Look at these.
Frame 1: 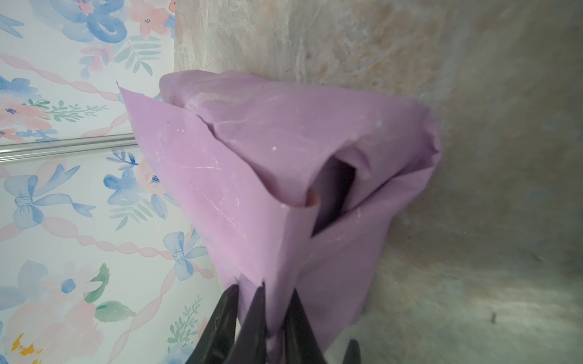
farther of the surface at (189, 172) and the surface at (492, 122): surface at (189, 172)
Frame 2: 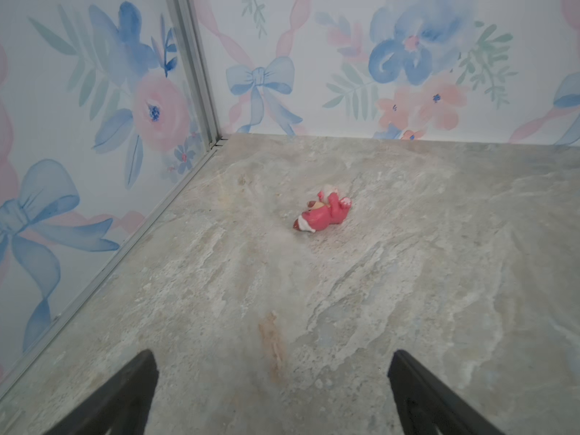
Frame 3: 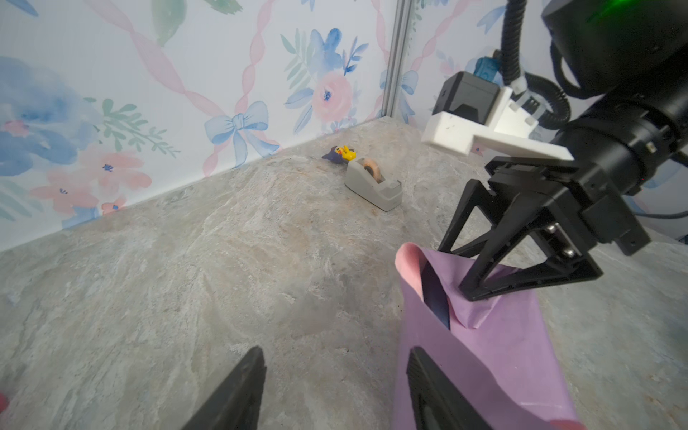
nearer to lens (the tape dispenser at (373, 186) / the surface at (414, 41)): tape dispenser at (373, 186)
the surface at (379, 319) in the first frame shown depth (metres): 0.137
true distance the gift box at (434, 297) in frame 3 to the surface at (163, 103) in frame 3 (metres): 0.516
